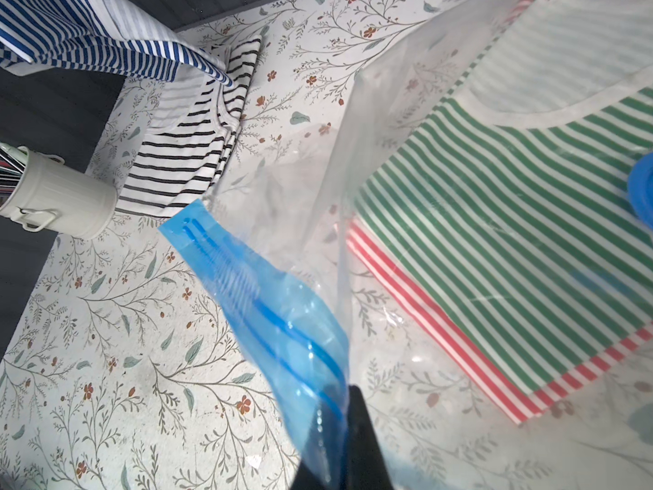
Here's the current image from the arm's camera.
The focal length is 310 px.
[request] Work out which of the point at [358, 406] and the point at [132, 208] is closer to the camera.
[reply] Between the point at [132, 208] and the point at [358, 406], the nearer to the camera turns out to be the point at [358, 406].
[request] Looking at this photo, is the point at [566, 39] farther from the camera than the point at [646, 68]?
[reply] Yes.
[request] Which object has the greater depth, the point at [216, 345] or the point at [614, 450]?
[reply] Looking at the point at [216, 345] and the point at [614, 450], the one further back is the point at [216, 345].
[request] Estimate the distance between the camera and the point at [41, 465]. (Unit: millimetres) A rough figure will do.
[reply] The range from the camera to the point at [41, 465] is 412 mm.
